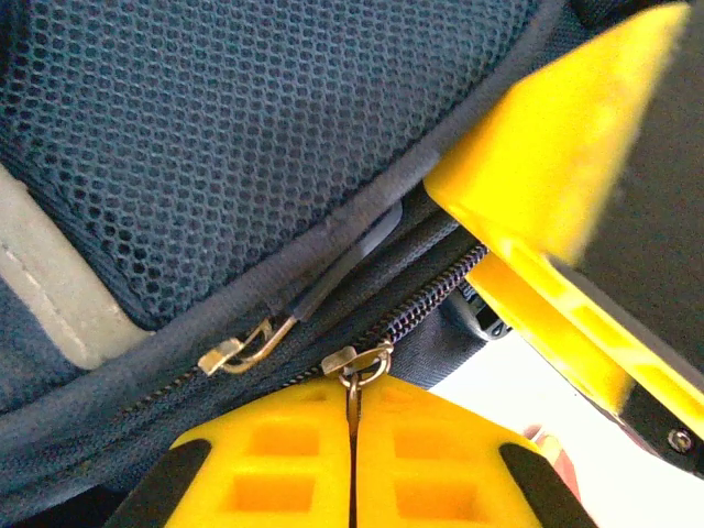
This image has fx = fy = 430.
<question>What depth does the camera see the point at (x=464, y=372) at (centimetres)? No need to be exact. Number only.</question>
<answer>19</answer>
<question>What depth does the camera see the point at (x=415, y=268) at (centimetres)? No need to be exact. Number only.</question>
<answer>9</answer>
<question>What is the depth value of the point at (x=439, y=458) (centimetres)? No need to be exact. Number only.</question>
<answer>6</answer>
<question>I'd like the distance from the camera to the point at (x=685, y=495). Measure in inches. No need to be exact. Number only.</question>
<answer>10</answer>
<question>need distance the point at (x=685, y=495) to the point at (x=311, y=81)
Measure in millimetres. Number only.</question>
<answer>307</answer>
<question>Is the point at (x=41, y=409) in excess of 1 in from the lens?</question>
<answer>yes</answer>
